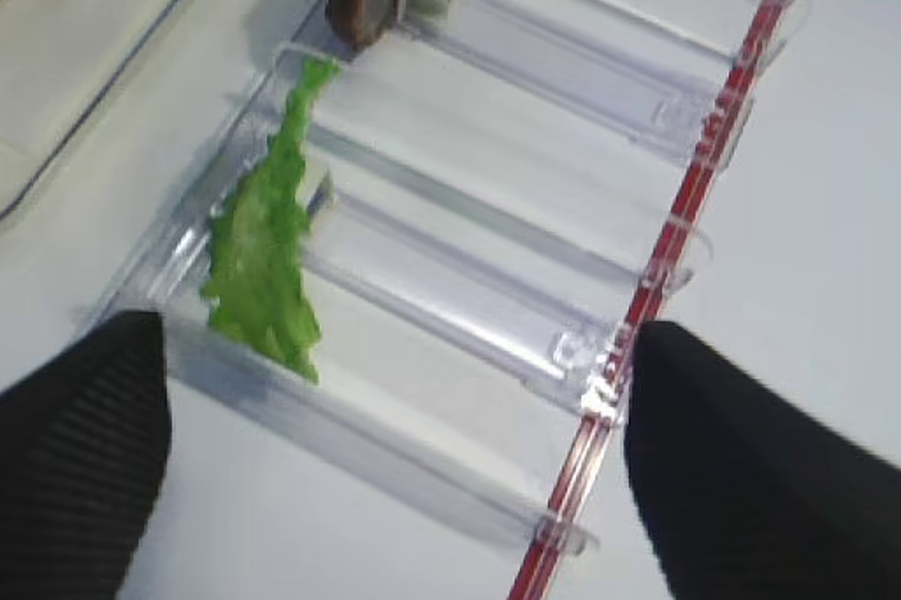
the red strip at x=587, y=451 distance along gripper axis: 0.149 metres
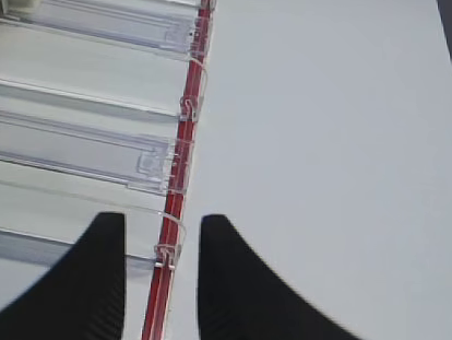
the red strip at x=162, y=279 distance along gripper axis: 0.137 metres
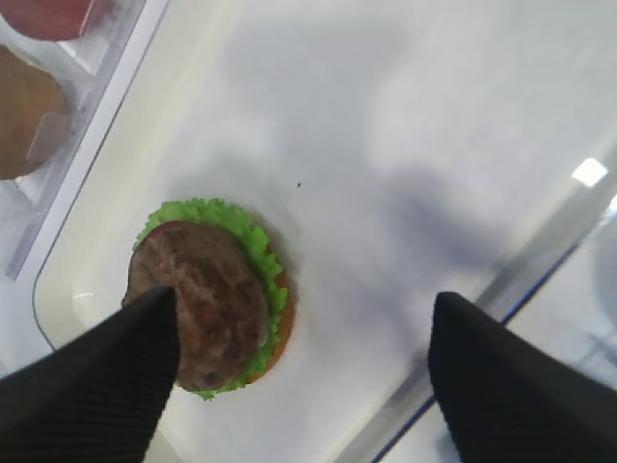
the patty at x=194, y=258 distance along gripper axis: 0.119 metres
